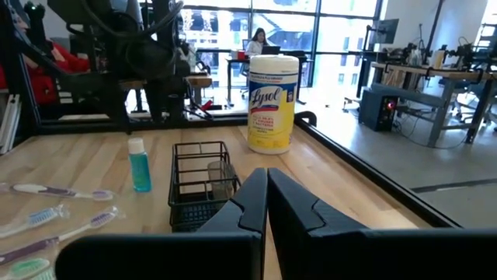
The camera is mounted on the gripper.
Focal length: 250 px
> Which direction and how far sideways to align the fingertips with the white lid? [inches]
right 1.7 in
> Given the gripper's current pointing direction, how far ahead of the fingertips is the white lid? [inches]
16.8 in
